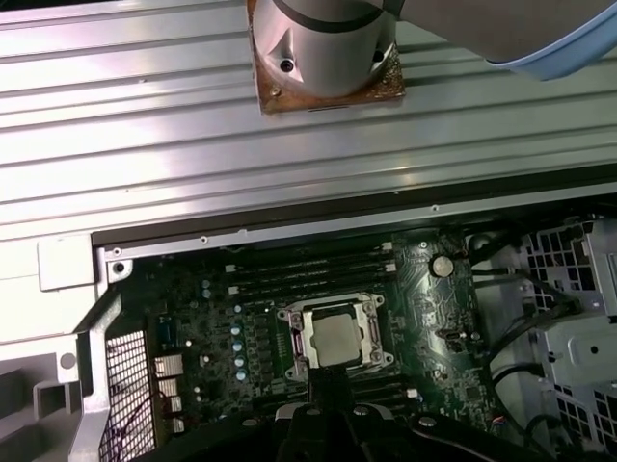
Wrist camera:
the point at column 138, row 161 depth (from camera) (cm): 40
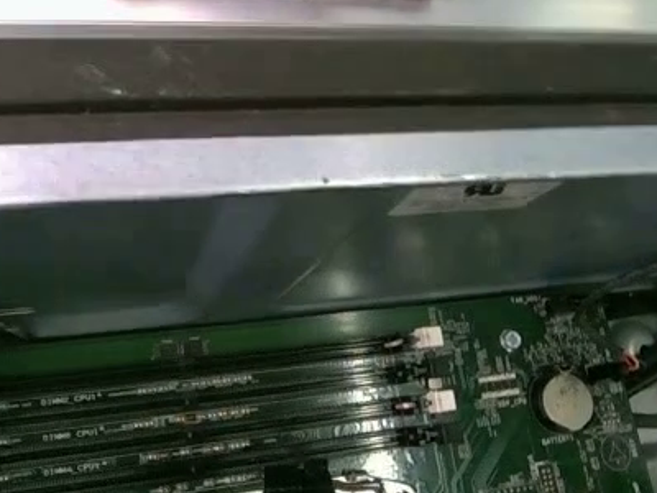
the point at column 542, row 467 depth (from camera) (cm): 24
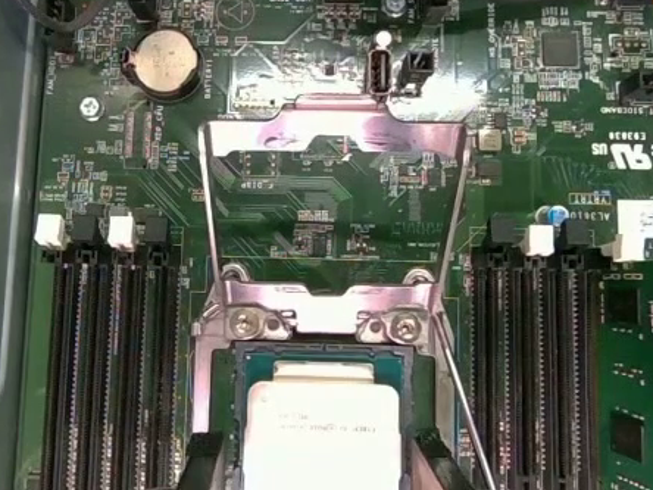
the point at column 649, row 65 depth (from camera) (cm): 18
